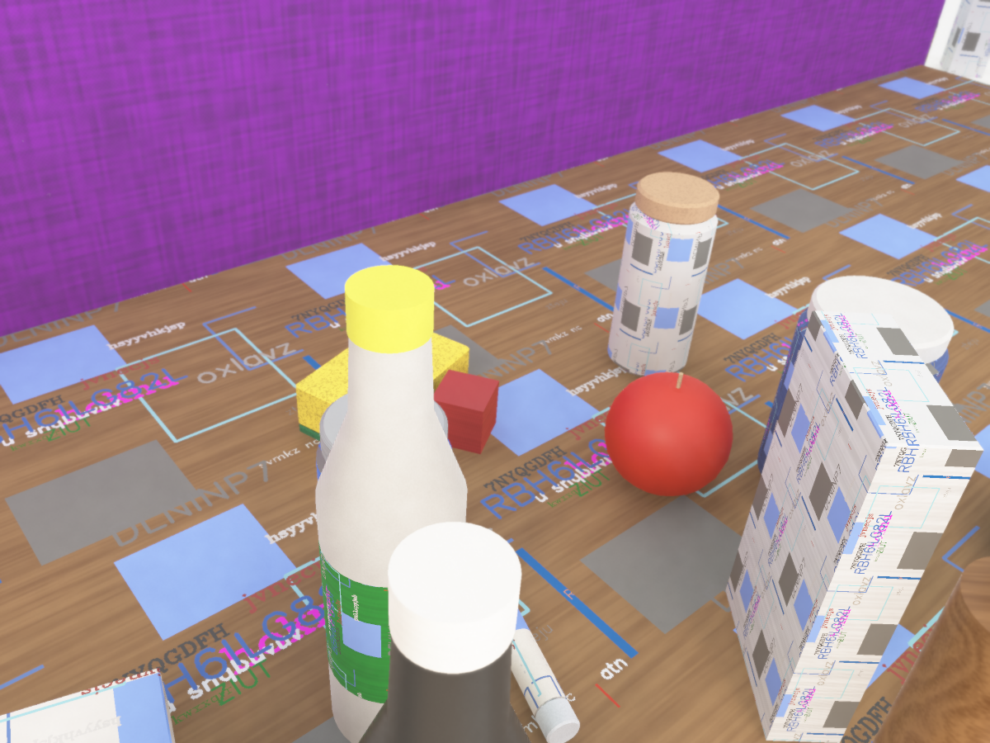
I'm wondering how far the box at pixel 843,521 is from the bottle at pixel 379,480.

7.2 inches

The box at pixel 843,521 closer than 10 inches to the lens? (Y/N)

N

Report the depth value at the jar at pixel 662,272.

24.0 inches

